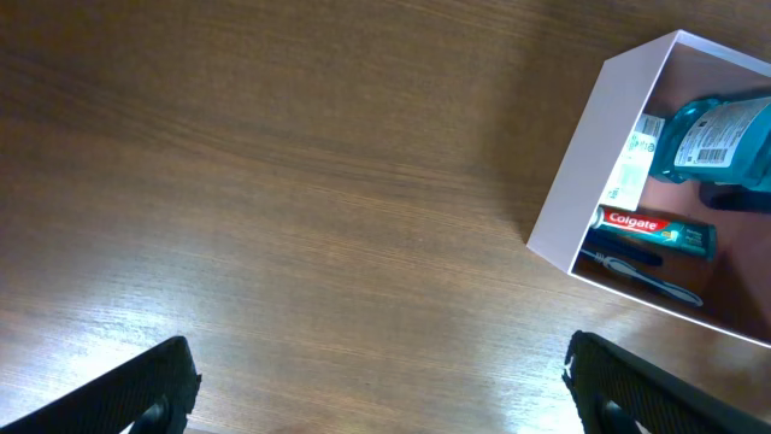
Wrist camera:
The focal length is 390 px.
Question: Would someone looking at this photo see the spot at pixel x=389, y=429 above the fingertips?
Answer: no

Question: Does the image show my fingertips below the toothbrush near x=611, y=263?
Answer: yes

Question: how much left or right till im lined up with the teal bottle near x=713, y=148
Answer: 25.1 centimetres right

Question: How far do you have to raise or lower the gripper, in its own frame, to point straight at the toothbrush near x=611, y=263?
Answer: 13.9 centimetres down

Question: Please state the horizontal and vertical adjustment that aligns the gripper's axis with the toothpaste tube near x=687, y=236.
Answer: 28.8 centimetres right, 10.8 centimetres down

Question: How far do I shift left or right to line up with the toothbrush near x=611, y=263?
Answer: 22.4 centimetres right

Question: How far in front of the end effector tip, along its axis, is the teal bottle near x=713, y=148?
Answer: 22.0 centimetres

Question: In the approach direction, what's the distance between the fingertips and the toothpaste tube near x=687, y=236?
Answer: 25.6 centimetres

